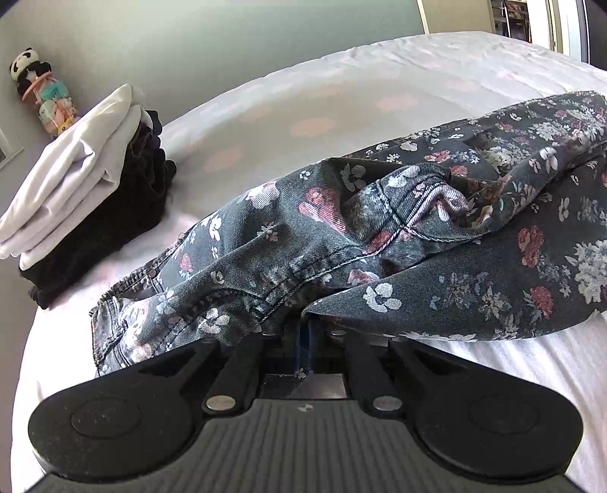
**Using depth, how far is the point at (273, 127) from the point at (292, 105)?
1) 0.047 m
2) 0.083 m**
2) 0.083 m

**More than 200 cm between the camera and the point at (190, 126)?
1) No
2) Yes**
1) No

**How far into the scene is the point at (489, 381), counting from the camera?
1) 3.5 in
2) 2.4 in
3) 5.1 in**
2) 2.4 in

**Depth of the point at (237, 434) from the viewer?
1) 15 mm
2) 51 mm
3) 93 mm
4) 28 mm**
2) 51 mm

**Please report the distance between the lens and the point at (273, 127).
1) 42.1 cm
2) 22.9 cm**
1) 42.1 cm

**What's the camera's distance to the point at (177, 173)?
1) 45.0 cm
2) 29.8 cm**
1) 45.0 cm

